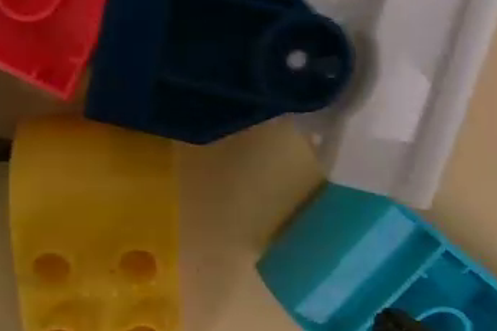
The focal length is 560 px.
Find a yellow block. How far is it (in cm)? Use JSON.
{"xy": [100, 264], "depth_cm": 10.7}
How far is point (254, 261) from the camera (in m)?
0.132
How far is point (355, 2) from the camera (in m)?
0.088
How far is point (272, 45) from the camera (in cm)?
8.5
